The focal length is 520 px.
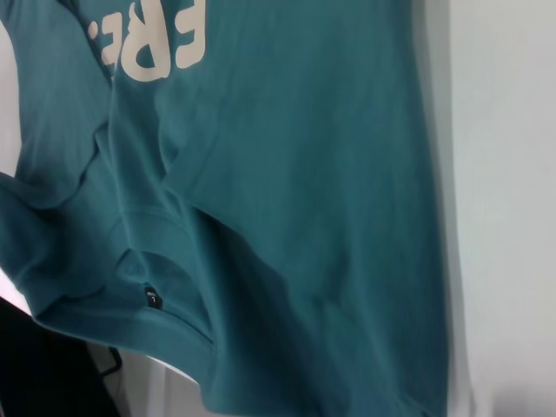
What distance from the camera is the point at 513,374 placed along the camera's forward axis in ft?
0.651

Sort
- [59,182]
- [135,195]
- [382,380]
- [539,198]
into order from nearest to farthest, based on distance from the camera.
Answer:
1. [539,198]
2. [382,380]
3. [135,195]
4. [59,182]

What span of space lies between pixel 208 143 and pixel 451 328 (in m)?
0.159

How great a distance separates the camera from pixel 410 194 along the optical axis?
0.213 metres

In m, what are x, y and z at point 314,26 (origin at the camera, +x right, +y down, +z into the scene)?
(0.014, -0.082, 0.235)

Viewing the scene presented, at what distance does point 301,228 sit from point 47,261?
0.287m

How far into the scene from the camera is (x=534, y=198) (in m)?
0.185

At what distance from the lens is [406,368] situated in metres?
0.222

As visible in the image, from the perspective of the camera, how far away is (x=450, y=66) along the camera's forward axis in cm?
20.1

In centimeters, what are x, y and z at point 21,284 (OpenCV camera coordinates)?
(-21.5, 6.0, 43.8)

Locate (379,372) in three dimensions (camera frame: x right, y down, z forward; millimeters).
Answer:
(43, 72, 238)

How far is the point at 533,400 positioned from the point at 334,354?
93mm

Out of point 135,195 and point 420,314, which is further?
point 135,195

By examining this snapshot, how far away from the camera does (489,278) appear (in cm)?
20.0

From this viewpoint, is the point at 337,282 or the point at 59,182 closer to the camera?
the point at 337,282

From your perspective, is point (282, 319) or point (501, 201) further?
point (282, 319)

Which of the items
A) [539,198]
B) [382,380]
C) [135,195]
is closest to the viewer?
[539,198]

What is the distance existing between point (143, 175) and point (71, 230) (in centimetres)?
14.0

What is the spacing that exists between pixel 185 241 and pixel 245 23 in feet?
0.429

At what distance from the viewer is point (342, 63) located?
22.7 centimetres

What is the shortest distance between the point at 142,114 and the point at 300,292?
16.3cm

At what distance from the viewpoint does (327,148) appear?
0.779 feet

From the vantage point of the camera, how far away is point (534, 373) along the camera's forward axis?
0.633 feet
